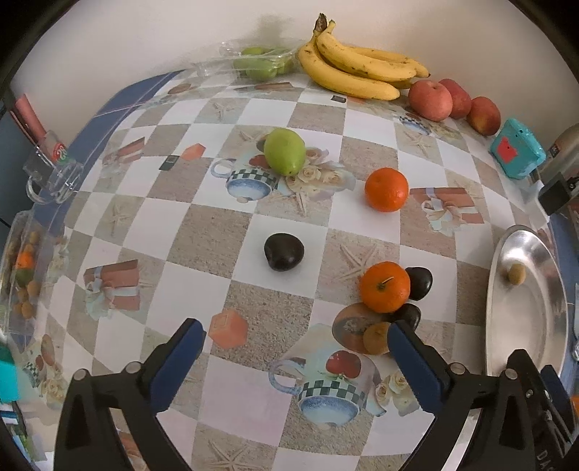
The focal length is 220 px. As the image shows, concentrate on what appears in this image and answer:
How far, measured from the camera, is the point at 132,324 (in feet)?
0.507

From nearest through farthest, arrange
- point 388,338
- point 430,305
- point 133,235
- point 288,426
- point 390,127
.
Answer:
point 388,338 < point 288,426 < point 430,305 < point 133,235 < point 390,127

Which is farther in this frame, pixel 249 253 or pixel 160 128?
pixel 160 128

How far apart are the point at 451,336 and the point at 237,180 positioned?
249mm

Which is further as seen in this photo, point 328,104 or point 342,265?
point 328,104

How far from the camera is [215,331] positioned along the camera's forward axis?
0.155 m

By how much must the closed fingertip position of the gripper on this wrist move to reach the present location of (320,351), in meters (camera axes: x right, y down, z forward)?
(0.020, 0.035, 0.020)

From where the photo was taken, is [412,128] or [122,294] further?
[412,128]

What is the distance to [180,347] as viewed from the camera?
3.16 inches

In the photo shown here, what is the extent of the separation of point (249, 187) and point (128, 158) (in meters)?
0.208

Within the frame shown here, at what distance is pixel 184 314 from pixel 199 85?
393 mm

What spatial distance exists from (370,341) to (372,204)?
11.2cm

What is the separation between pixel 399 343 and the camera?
0.093 metres

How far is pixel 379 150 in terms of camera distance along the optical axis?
0.718 ft

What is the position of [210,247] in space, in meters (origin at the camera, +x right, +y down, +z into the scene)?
(-0.071, -0.007, 0.181)

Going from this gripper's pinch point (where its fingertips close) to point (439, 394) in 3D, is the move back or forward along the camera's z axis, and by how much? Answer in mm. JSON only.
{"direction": "back", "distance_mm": 76}

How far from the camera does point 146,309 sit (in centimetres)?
16.0

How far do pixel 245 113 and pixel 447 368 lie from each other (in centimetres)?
31.6

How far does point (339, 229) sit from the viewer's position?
186mm

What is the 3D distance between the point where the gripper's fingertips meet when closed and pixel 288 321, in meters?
0.033

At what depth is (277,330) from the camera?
0.515 feet

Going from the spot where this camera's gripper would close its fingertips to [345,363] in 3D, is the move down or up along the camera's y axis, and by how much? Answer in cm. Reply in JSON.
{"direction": "down", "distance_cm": 4.5}

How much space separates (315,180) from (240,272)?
0.364 feet

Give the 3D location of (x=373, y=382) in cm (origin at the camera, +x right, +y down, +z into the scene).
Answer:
(6.1, 9.6, 14.1)

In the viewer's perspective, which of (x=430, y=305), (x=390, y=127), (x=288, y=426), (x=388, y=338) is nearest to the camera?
(x=388, y=338)

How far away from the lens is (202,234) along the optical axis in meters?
0.186

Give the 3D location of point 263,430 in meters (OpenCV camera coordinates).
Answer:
(-0.022, 0.131, 0.127)
